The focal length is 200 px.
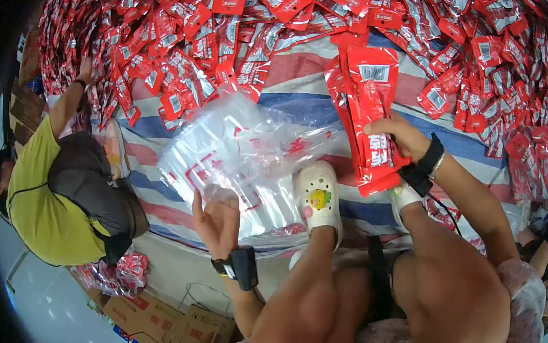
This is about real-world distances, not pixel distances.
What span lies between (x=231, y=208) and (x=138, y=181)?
1.897ft

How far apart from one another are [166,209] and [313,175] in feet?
1.874

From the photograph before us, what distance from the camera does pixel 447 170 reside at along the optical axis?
0.724ft

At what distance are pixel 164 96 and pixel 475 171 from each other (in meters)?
0.949

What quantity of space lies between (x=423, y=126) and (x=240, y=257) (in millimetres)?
483

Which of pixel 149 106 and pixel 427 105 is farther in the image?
pixel 149 106

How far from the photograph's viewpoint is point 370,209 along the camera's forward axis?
524mm

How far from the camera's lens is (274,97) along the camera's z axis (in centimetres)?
45.2

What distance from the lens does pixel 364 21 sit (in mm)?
304

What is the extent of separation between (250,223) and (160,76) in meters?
0.509

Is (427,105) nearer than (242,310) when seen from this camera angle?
No

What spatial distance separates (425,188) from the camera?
0.280m

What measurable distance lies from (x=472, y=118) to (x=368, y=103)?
0.359 meters

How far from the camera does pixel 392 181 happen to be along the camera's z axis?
0.319 m

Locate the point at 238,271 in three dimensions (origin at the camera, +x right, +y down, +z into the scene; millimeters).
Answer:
(-57, 148, 278)

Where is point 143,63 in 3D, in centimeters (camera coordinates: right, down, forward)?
(-41.3, -33.0, 47.0)

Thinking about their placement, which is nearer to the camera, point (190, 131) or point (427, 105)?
point (427, 105)

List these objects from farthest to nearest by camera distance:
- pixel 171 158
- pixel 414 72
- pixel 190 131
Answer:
pixel 171 158 > pixel 190 131 > pixel 414 72

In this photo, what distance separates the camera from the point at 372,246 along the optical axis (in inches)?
14.65

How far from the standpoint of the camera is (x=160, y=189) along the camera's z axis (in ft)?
2.121

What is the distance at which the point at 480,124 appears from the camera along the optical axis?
313 mm

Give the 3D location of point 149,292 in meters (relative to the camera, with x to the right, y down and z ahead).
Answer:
(-1.028, 0.928, 1.178)

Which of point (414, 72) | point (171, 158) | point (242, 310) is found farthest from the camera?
point (171, 158)
